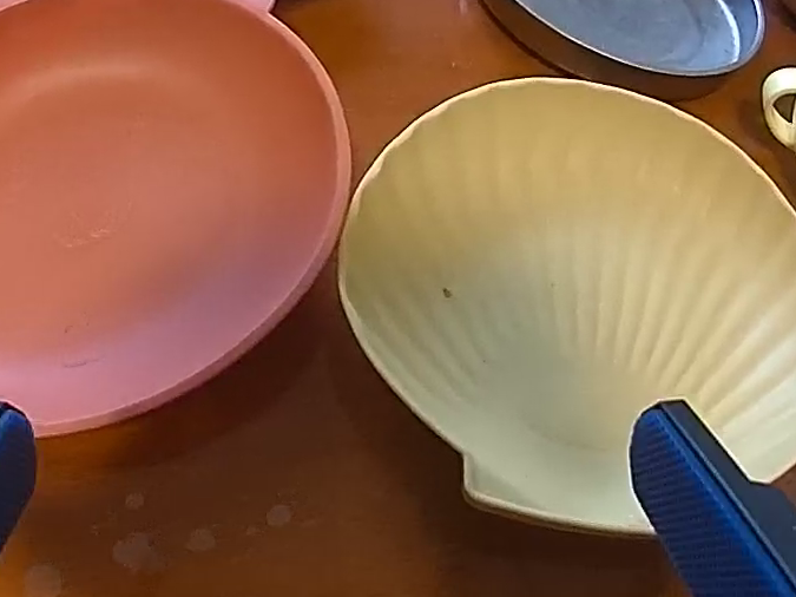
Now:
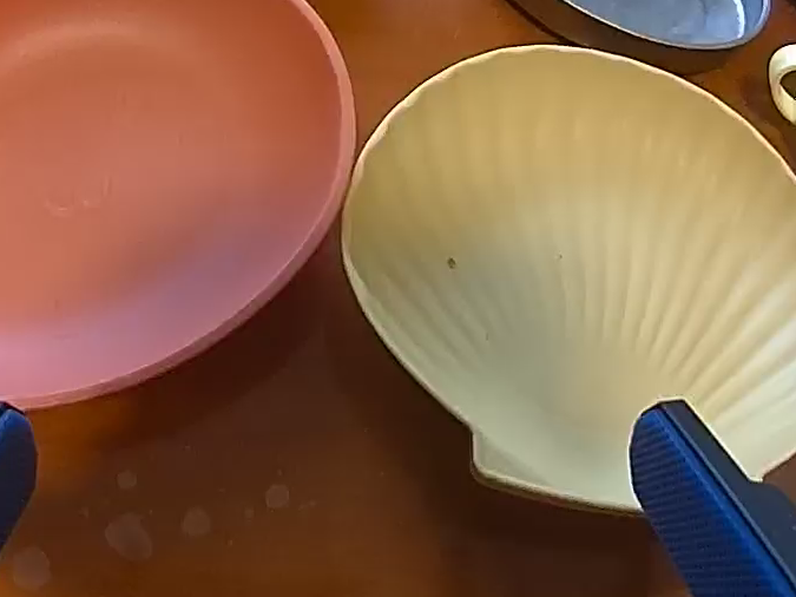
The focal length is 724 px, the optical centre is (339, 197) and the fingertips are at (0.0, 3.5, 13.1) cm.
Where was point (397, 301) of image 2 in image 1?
[392, 332]
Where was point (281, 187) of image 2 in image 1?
[281, 219]
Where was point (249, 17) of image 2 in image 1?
[248, 56]
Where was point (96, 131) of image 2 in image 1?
[103, 167]
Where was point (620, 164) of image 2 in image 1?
[614, 192]
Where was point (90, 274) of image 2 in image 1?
[99, 304]
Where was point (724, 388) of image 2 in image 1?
[718, 407]
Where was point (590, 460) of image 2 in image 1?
[583, 483]
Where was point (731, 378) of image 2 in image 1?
[725, 396]
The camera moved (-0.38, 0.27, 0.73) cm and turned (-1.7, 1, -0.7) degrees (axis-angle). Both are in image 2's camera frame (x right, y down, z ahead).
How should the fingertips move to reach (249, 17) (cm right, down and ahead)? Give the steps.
In image 1: (248, 56)
Lens distortion: too large to triangulate
Estimated depth ≈ 20.0 cm
Right of the camera = (x - centre x) * depth / focal length = (249 - 339) * 20.0 / 724 = -2.5 cm
Down from the camera = (y - centre y) * depth / focal length = (17 - 197) * 20.0 / 724 = -5.0 cm
Offset = (right, down, depth) - fingertips = (-2.5, -5.0, 20.0) - (0.0, 3.5, 13.1) = (-2.5, -8.5, 6.9) cm
If I closed now, would that point be between the fingertips? no
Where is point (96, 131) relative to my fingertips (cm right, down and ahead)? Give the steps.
In image 1: (103, 167)
Lens distortion: too large to triangulate
Estimated depth ≈ 19.8 cm
Right of the camera ≈ -6.9 cm
Down from the camera ≈ -1.9 cm
Offset = (right, down, depth) - fingertips = (-6.9, -1.9, 19.8) - (0.0, 3.5, 13.1) = (-6.9, -5.4, 6.7) cm
If I closed now, would that point be between the fingertips? no
